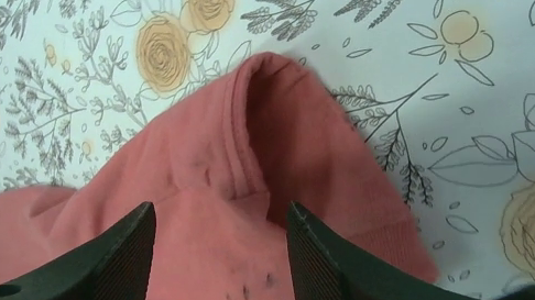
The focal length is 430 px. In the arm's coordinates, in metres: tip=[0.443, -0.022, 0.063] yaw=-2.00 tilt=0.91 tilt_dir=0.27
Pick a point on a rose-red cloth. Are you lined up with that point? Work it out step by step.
Rose-red cloth: at (261, 140)
Where the gripper would land if lowered straight down: (259, 195)
Gap right in the image ≈ -0.010 m
Gap up in the image ≈ 0.019 m
Image right, in the arm's axes = (cos(yaw), sin(yaw)) = (cos(-2.00), sin(-2.00)) = (-0.416, -0.909)
Image up, in the arm's axes = (-sin(yaw), cos(yaw)) = (0.909, -0.416)
Move = gap right × image right + gap up × image up = -0.010 × (-0.416, -0.909) + 0.019 × (0.909, -0.416) = (0.021, 0.001) m
New position = tip + move = (0.443, -0.022) + (0.021, 0.001) = (0.464, -0.021) m
Distance to move = √(0.021² + 0.001²) = 0.021 m
Lined up (within 0.02 m)? 0.021 ≥ 0.02, so no
